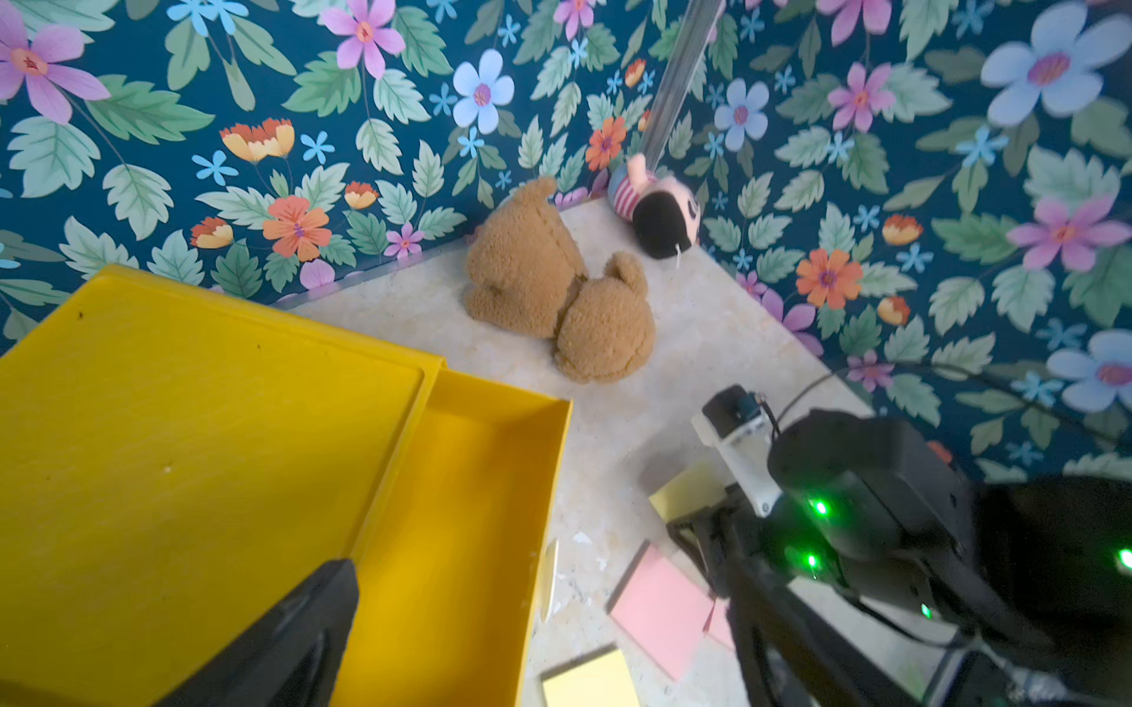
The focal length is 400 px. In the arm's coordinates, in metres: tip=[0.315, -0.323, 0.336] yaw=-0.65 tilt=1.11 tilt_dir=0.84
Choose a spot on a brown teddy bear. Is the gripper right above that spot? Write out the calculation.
Brown teddy bear: pixel (536, 296)
Where the gripper would land: (509, 619)
Error right in the image: about 0.022 m
Error up in the image: about 0.300 m
Image right, in the arm's axes = (cos(yaw), sin(yaw)) = (cos(-0.65), sin(-0.65)) = (0.796, -0.605)
Image up, in the arm's axes = (-sin(yaw), cos(yaw)) = (0.605, 0.796)
Move = error right * image right + error up * image up = 0.022 * (0.796, -0.605) + 0.300 * (0.605, 0.796) = (0.199, 0.225) m
Target = tip + move = (0.315, -0.323) + (0.199, 0.225) = (0.514, -0.098) m
Length of the move = sqrt(0.199^2 + 0.225^2) = 0.300 m
Lined up (within 0.02 m)? 0.300 >= 0.02, so no
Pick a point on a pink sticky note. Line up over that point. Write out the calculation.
Pink sticky note: pixel (662, 610)
Where the gripper would land: (509, 619)
Error right in the image: about 0.167 m
Error up in the image: about 0.026 m
Image right, in the arm's axes = (cos(yaw), sin(yaw)) = (cos(-0.65), sin(-0.65)) = (0.796, -0.605)
Image up, in the arm's axes = (-sin(yaw), cos(yaw)) = (0.605, 0.796)
Move = error right * image right + error up * image up = 0.167 * (0.796, -0.605) + 0.026 * (0.605, 0.796) = (0.149, -0.080) m
Target = tip + move = (0.315, -0.323) + (0.149, -0.080) = (0.464, -0.403) m
Length of the move = sqrt(0.149^2 + (-0.080)^2) = 0.169 m
Lined up before the move (within 0.02 m)? 0.169 >= 0.02, so no
